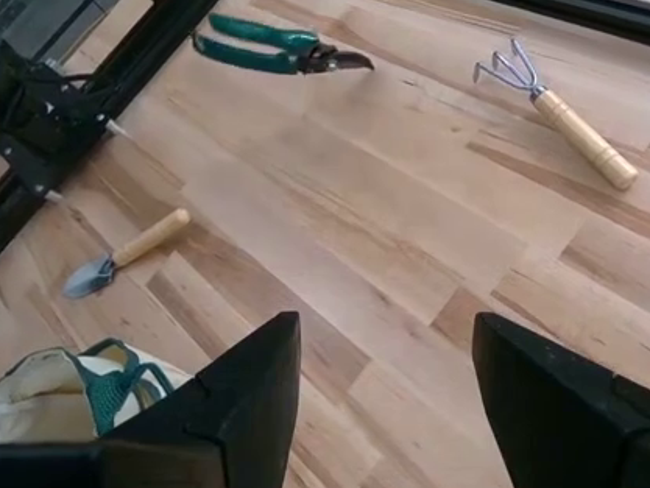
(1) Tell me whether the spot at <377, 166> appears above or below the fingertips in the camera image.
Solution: Above.
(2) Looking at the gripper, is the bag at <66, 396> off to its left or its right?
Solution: Left.
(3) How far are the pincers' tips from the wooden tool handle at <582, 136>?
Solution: Roughly 30.9 centimeters.
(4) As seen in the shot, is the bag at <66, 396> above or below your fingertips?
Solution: Below.
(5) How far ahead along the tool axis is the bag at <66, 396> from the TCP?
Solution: Roughly 19.0 centimeters.
